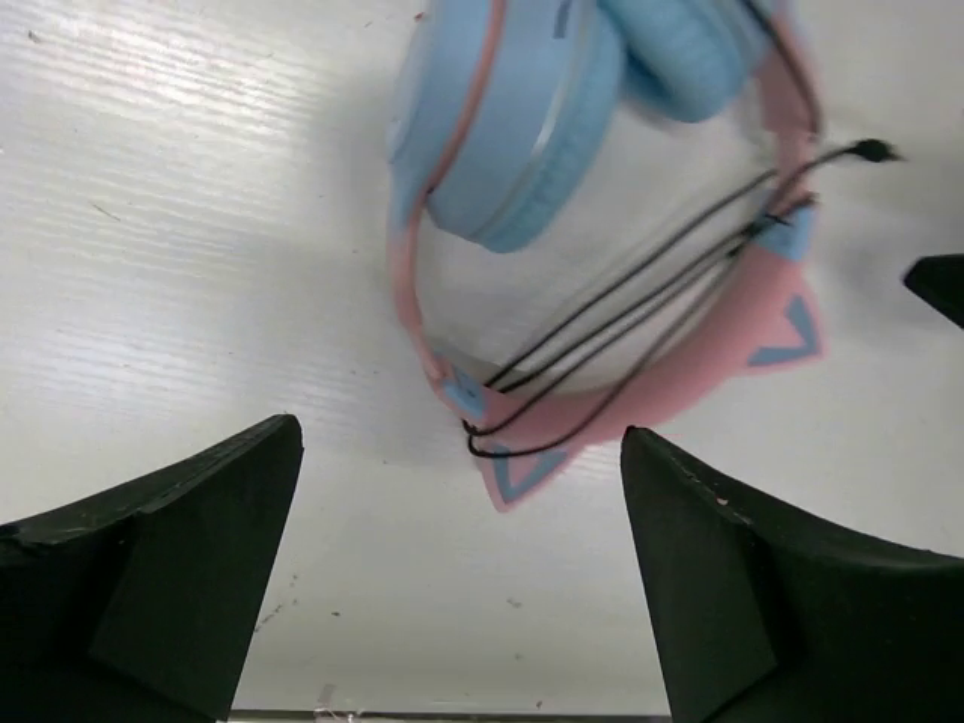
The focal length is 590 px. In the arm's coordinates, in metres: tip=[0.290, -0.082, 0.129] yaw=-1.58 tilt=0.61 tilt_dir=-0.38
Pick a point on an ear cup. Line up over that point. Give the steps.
Ear cup: pixel (564, 161)
Going straight down, the gripper lands at: (412, 341)
Gap right in the picture ≈ 0.037 m
Gap up in the picture ≈ 0.065 m
Picture right, in the arm's axes = (cos(yaw), sin(yaw)) = (cos(-1.58), sin(-1.58)) = (-0.009, -1.000)
Picture up, in the arm's axes = (-sin(yaw), cos(yaw)) = (1.000, -0.009)
Move = gap right × picture right + gap up × picture up = 0.037 × (-0.009, -1.000) + 0.065 × (1.000, -0.009) = (0.065, -0.038) m
Goal = tip + move = (0.290, -0.082) + (0.065, -0.038) = (0.355, -0.120) m
Length of the move = √(0.065² + (-0.038)²) = 0.075 m
Lined up already (within 0.02 m)? 0.075 ≥ 0.02, so no
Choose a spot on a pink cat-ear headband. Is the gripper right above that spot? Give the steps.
Pink cat-ear headband: pixel (509, 83)
Going straight down, the gripper lands at: (412, 341)
Gap right in the picture ≈ 0.020 m
Gap up in the picture ≈ 0.085 m
Picture right, in the arm's axes = (cos(yaw), sin(yaw)) = (cos(-1.58), sin(-1.58)) = (-0.009, -1.000)
Picture up, in the arm's axes = (-sin(yaw), cos(yaw)) = (1.000, -0.009)
Move = gap right × picture right + gap up × picture up = 0.020 × (-0.009, -1.000) + 0.085 × (1.000, -0.009) = (0.085, -0.021) m
Goal = tip + move = (0.290, -0.082) + (0.085, -0.021) = (0.375, -0.103) m
Length of the move = √(0.085² + (-0.021)²) = 0.088 m
Lined up (within 0.02 m)? 0.088 ≥ 0.02, so no
